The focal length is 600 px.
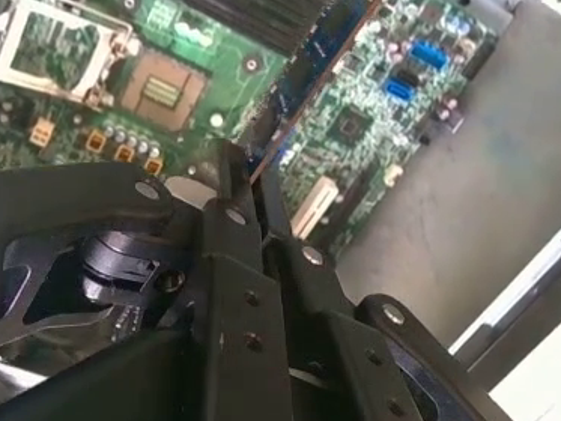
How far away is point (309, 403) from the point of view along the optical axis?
0.286ft

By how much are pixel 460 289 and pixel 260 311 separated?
23.5 centimetres

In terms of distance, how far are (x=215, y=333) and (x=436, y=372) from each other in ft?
0.151

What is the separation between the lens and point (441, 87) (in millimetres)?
359

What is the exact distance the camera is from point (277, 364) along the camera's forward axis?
8.1cm

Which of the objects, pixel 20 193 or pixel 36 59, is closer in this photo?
pixel 20 193

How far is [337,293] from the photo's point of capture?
0.382 feet

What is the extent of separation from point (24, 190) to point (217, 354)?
0.136ft

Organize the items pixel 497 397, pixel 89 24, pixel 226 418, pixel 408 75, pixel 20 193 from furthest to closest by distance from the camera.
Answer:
pixel 408 75, pixel 89 24, pixel 497 397, pixel 20 193, pixel 226 418

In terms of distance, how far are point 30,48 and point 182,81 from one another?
0.085 meters

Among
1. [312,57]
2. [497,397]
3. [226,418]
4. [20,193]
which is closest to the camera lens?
[226,418]

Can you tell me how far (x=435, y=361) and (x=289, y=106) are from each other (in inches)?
2.66

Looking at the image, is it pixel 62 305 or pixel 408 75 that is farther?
pixel 408 75

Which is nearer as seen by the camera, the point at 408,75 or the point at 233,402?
the point at 233,402

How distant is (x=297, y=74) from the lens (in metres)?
0.146

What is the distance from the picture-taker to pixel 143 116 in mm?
339

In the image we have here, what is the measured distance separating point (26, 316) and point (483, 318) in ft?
0.667

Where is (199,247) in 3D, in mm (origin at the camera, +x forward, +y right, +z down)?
(109, -15, 7)

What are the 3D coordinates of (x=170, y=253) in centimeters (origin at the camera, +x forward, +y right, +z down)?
(11.5, -2.2, 0.8)

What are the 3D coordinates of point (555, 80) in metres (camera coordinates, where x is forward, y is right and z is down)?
(0.304, 0.134, -0.064)

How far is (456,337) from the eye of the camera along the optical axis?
295 mm

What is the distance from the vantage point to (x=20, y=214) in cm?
8.6

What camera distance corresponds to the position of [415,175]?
0.376m
